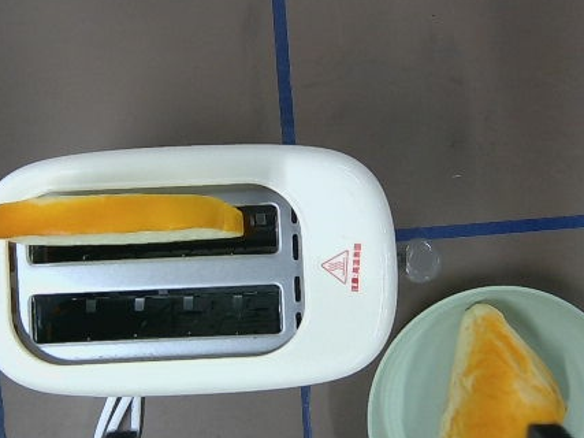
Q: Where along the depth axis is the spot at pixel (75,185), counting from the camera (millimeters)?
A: Approximately 325 millimeters.
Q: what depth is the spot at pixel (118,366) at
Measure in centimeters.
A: Approximately 32.8 centimeters.
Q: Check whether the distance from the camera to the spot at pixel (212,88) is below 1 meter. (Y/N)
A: Y.
